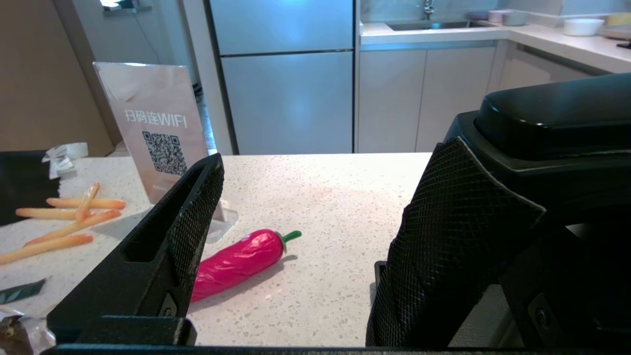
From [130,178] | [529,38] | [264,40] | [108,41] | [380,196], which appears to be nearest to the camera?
[380,196]

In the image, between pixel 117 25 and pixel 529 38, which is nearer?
pixel 529 38

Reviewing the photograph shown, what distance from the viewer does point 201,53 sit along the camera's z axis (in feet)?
5.001

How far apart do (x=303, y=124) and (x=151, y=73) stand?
4.794ft

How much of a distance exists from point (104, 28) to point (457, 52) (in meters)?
2.803

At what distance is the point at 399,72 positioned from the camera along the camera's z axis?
61.36 inches

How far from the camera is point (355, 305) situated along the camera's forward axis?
0.243 metres

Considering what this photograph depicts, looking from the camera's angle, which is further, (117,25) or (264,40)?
(117,25)

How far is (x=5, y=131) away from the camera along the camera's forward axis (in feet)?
5.741

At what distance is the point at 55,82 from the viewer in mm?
2068

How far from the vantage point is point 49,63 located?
2023 millimetres

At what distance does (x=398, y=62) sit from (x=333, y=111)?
394 mm

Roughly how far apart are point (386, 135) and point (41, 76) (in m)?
2.149

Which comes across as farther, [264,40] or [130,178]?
[264,40]

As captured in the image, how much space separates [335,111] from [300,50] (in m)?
0.348

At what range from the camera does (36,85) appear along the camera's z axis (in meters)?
1.930

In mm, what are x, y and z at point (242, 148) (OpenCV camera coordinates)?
(-412, -186, 1778)

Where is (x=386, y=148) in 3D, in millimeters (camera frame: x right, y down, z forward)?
(392, -190, 1788)

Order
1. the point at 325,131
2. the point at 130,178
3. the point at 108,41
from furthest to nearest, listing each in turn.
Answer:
the point at 108,41, the point at 325,131, the point at 130,178

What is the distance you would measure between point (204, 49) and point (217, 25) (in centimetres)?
13.4

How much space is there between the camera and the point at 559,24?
1.286 m

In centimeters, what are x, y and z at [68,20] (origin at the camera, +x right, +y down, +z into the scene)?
(-170.4, -110.7, 216.5)

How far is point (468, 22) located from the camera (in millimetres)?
1719
